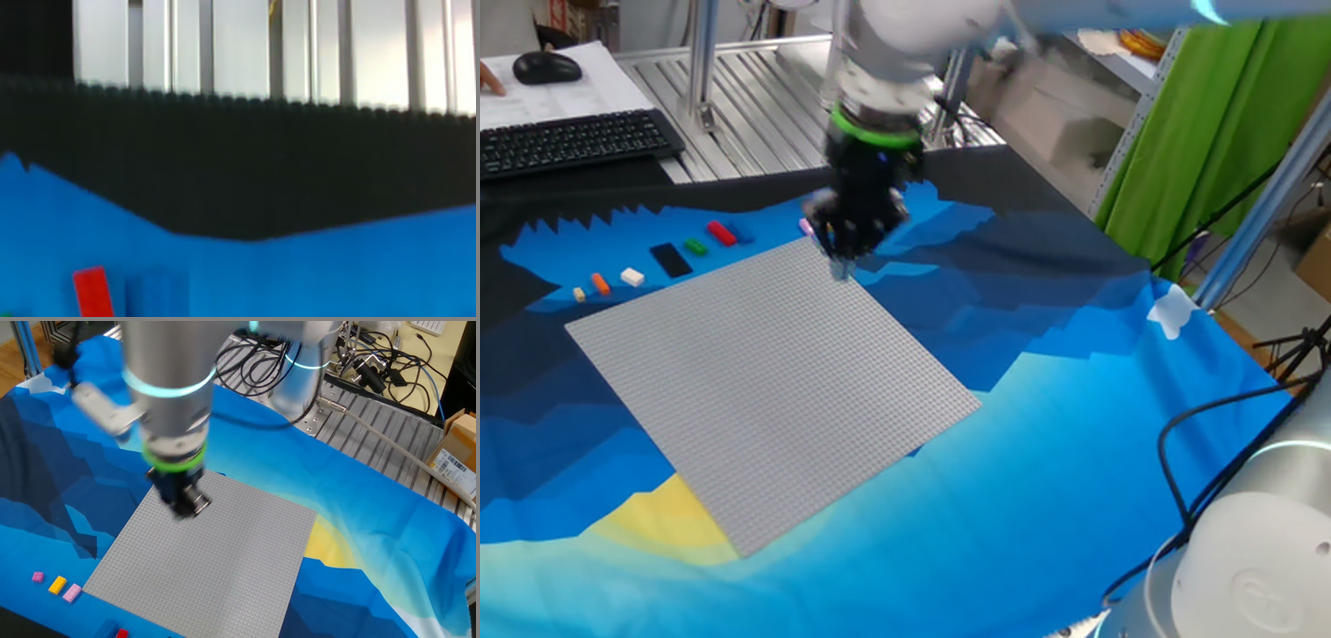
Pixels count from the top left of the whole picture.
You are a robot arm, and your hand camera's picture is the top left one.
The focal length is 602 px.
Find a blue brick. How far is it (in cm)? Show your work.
Position in the image: (160, 311)
Endpoints: (126, 316), (189, 314)
Apparent span = √((189 - 126)² + (316 - 314)²) = 63 px
Physical span ≈ 3.4 cm
Depth = focal length · physical span / apparent span = 602 · 3.4 / 63 = 32.5 cm
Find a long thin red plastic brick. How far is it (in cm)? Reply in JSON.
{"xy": [95, 309], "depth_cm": 31.6}
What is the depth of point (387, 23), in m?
0.352
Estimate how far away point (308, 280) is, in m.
0.333
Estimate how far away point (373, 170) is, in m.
0.342
